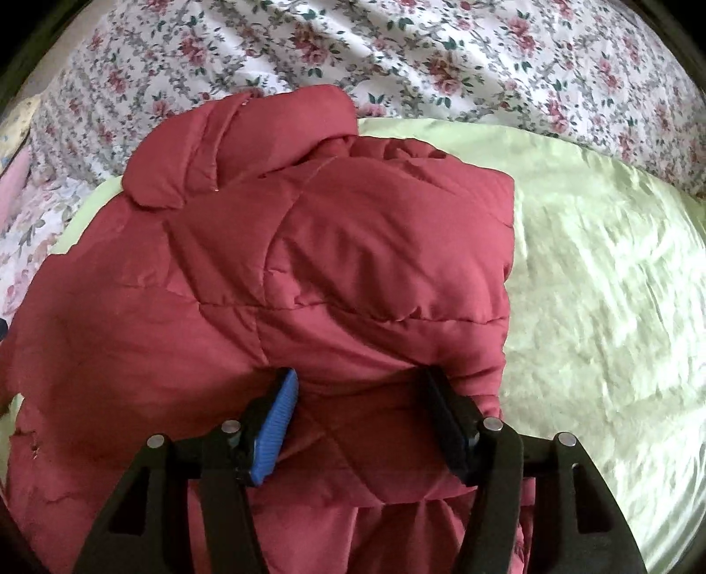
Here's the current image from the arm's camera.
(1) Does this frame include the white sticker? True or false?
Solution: False.
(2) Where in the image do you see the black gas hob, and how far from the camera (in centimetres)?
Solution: I can't spot any black gas hob.
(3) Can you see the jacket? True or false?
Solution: True.
